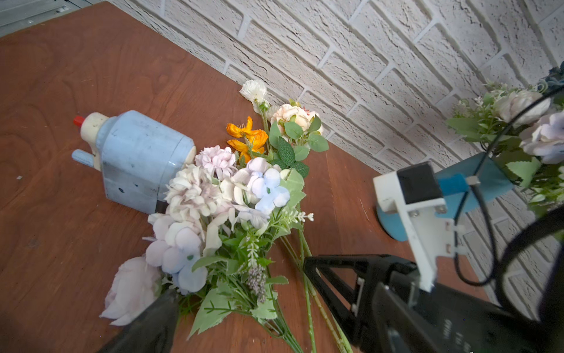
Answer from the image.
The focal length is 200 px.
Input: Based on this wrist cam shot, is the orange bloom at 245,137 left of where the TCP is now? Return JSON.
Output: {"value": true}
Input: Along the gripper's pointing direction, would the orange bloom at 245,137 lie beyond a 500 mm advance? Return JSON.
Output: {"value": false}
